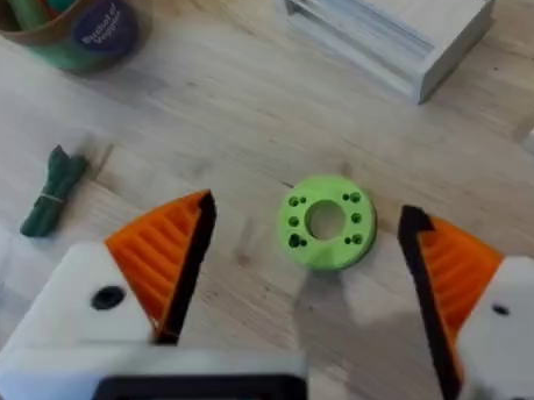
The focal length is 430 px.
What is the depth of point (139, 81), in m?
0.493
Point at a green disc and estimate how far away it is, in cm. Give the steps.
Position in the image: (324, 255)
Edges: (278, 222), (374, 222)
Span in pixels = 374 − 278 = 96 px
Actual span ≈ 8.7 cm
Depth = focal length × actual span / span in pixels = 430 × 8.7 / 96 = 39.0 cm
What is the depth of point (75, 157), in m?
0.463
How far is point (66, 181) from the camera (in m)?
0.457
